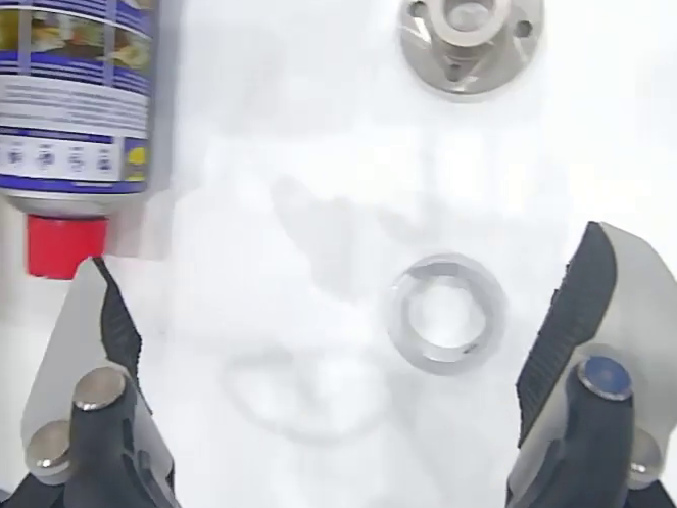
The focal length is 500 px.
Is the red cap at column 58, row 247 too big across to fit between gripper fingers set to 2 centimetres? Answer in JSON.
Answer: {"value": true}
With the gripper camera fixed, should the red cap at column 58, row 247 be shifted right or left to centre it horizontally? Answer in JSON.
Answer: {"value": "right"}
